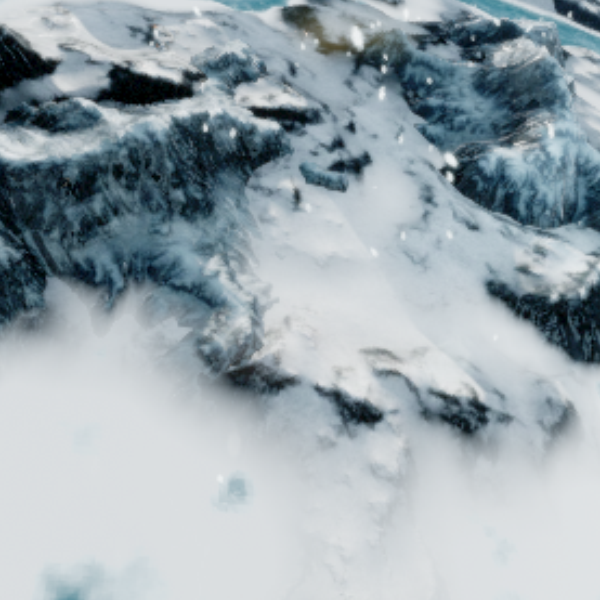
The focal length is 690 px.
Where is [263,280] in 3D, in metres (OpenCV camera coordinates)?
(-0.26, -0.19, 5.17)

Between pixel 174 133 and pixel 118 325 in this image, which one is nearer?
pixel 118 325

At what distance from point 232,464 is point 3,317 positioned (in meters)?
1.54

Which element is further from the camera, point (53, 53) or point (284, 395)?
point (53, 53)

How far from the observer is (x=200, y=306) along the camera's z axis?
466 cm

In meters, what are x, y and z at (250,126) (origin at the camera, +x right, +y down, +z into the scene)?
(-0.43, -1.55, 5.94)

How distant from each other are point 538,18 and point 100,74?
12114mm

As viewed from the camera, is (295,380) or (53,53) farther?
(53,53)

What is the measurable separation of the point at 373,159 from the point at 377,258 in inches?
60.6

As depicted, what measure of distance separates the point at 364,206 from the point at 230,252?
167cm

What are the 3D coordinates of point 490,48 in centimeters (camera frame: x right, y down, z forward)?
(255, -336, 868)

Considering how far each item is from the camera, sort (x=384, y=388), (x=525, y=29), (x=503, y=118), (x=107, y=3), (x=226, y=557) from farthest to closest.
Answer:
(x=525, y=29) → (x=503, y=118) → (x=107, y=3) → (x=384, y=388) → (x=226, y=557)

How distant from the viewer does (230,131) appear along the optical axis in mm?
5825

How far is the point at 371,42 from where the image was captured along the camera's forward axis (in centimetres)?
825

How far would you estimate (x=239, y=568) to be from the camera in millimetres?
3935

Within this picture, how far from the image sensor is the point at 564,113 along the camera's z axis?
7547 millimetres

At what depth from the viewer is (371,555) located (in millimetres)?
4058

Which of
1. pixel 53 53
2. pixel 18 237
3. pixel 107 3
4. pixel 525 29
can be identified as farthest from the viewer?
pixel 525 29

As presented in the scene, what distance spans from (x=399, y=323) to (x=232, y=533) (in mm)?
2044

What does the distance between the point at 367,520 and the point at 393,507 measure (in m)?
0.20

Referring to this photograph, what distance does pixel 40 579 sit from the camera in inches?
143

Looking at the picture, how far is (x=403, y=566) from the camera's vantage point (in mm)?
4118

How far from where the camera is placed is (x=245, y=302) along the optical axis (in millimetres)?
4765
